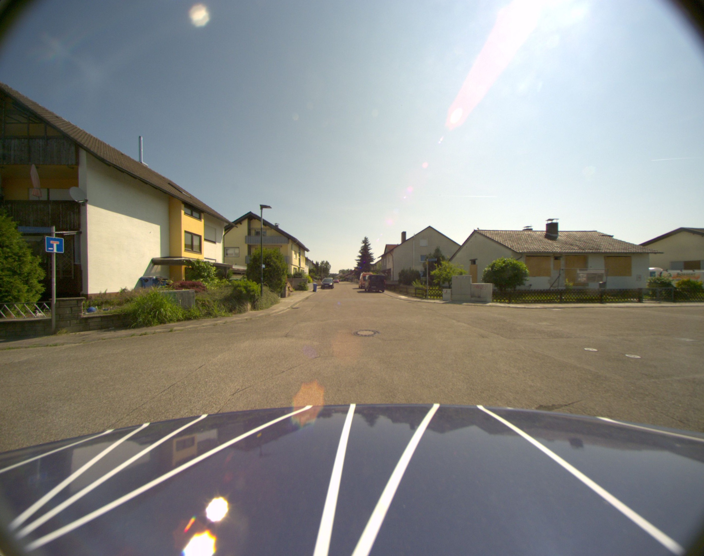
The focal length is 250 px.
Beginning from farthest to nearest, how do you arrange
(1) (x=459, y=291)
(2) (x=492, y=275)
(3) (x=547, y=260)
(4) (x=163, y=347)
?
(3) (x=547, y=260)
(2) (x=492, y=275)
(1) (x=459, y=291)
(4) (x=163, y=347)

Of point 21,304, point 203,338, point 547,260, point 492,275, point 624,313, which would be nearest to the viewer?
point 203,338

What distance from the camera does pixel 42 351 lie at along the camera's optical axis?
6189mm

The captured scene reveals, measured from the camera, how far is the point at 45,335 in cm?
709

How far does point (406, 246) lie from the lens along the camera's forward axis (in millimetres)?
41340

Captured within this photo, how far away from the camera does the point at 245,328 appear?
8333 millimetres

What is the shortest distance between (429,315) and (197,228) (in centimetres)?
1715

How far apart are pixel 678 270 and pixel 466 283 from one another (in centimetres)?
3002

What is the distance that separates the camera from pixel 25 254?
891 centimetres

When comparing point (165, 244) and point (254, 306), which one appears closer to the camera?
point (254, 306)

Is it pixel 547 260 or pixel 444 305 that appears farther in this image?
pixel 547 260

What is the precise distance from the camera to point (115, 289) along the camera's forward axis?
12.3 meters

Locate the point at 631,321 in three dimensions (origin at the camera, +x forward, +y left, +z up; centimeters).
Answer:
(893, -1004, -146)

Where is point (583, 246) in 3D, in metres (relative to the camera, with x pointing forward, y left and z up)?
(20.18, -18.77, 2.82)

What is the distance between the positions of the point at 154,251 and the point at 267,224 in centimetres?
2022

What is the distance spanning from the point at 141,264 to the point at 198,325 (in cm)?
846

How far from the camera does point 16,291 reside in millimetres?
8322

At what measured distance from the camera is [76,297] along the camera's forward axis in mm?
12403

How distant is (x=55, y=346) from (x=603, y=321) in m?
17.1

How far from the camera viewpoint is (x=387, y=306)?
1421 centimetres

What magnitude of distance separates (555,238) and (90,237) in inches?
1263

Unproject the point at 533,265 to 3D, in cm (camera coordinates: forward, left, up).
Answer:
(1924, -1403, 117)

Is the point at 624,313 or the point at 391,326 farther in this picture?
the point at 624,313
